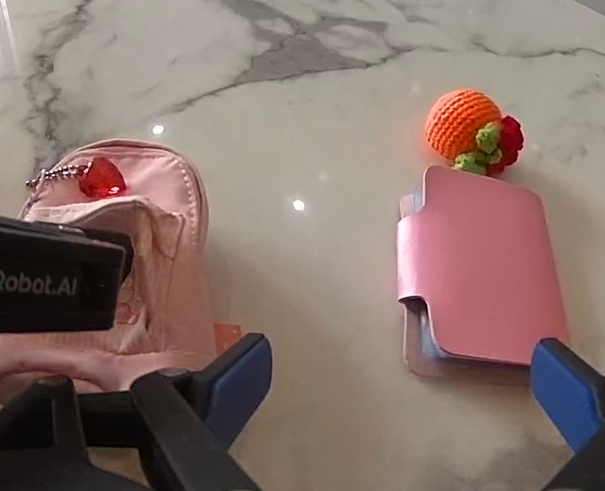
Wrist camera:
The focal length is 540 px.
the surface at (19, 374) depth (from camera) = 17.2 cm.
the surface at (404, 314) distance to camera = 24.3 cm.
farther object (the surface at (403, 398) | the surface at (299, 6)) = The surface at (299, 6).
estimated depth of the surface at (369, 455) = 20.4 cm.
